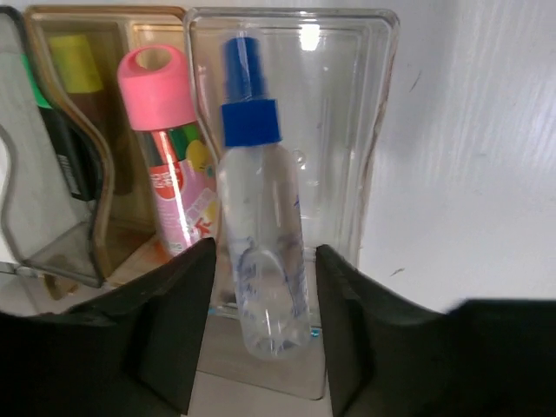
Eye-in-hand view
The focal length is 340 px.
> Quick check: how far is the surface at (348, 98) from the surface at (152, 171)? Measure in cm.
Straight line: 12.1 cm.
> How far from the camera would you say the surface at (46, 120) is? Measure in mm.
Close to 233 mm.
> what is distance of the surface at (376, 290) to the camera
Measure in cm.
9.1 cm or so.
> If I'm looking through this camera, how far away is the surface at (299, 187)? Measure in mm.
Approximately 227 mm.
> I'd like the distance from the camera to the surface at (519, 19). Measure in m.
About 0.159 m.
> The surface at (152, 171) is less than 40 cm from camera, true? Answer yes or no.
yes
